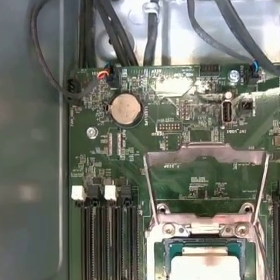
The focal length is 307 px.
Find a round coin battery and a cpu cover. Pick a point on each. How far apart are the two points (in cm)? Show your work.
Round coin battery: at (127, 109), depth ≈ 19.7 cm
Cpu cover: at (207, 174), depth ≈ 20.0 cm
Difference in the image plane ≈ 6.6 cm
Depth difference = 20.0 − 19.7 = 0.3 cm
Straight-line distance = √(difference in the image plane² + depth difference²) = √(6.6² + 0.3²) = 6.6 cm
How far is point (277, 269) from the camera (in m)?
0.194
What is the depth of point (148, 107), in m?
0.202
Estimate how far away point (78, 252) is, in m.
0.202
